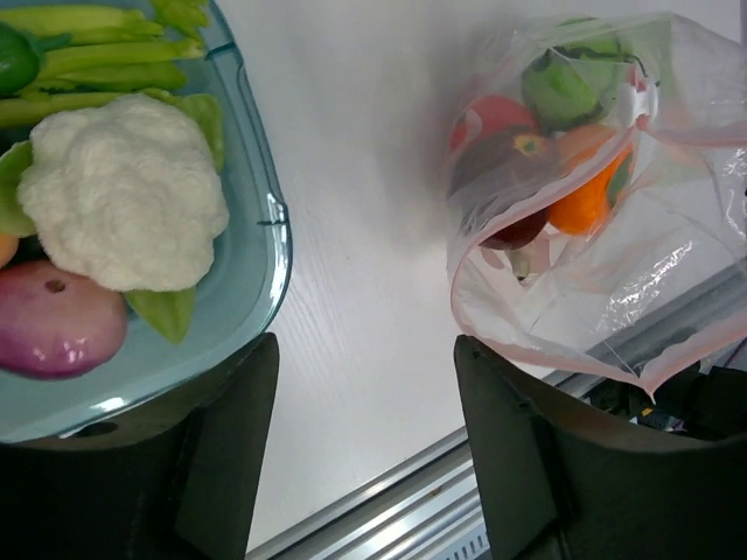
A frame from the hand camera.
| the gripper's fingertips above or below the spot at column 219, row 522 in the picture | above |
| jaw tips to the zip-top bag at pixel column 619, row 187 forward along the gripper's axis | 0.205 m |
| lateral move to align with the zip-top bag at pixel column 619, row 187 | right 0.190 m |
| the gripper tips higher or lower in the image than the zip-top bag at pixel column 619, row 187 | lower |
